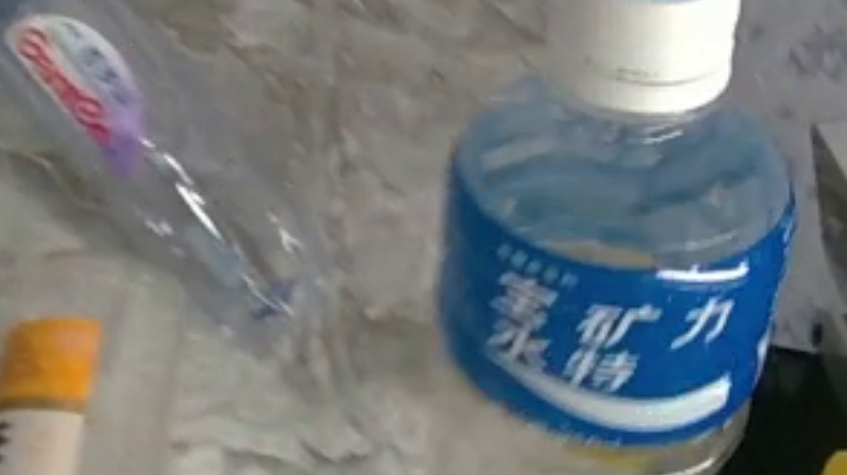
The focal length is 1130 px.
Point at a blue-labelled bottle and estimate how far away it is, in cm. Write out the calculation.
Position in the image: (620, 217)
Endpoints: (443, 234), (789, 247)
Apparent size = √((789 − 443)² + (247 − 234)²) = 346 px
Physical size ≈ 6.1 cm
Distance from the camera = focal length × physical size / apparent size = 1130 × 6.1 / 346 = 19.9 cm
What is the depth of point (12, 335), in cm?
35.5
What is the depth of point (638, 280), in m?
0.191
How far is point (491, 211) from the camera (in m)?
0.203
